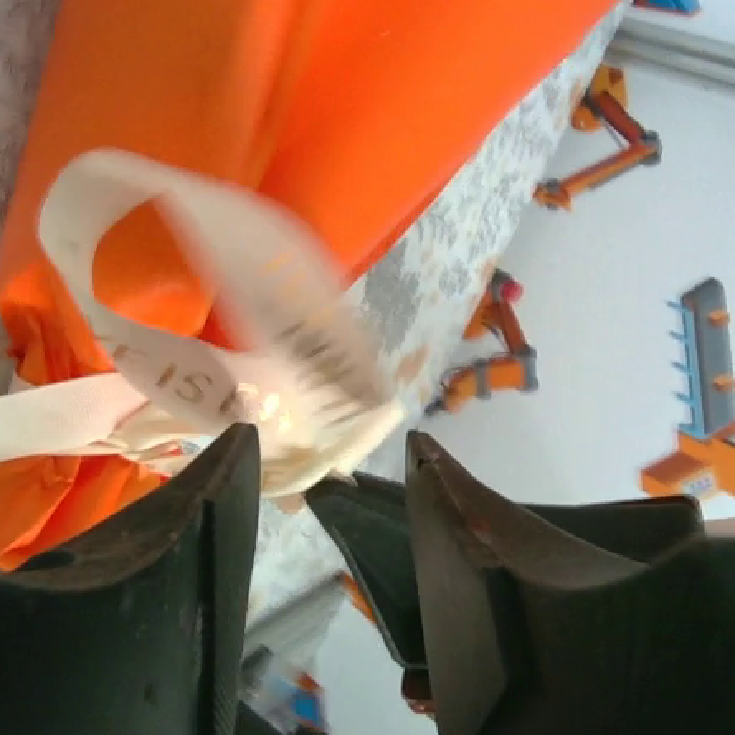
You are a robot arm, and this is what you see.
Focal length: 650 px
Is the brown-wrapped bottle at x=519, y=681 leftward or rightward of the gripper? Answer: no brown-wrapped bottle visible
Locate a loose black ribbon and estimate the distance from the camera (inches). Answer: loose black ribbon not visible
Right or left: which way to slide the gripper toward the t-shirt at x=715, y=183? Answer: not visible
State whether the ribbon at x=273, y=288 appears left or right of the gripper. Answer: left
